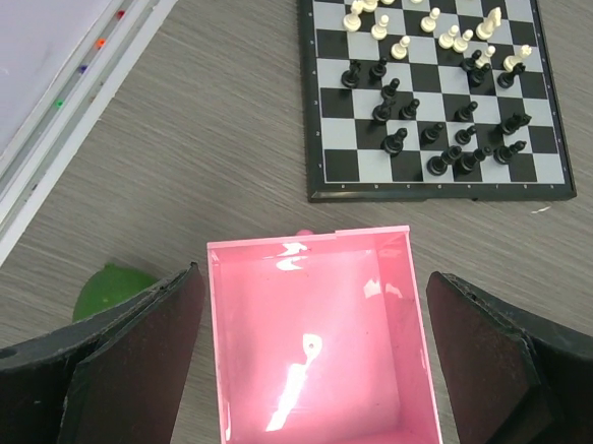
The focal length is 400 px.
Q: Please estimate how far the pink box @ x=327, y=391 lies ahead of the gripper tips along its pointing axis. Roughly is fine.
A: Roughly 3 cm
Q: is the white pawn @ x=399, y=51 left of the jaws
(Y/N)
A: N
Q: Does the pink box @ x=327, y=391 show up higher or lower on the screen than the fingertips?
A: Lower
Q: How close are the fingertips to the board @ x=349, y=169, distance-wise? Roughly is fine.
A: Roughly 23 cm
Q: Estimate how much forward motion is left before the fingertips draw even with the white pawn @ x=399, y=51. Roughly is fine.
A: Roughly 31 cm
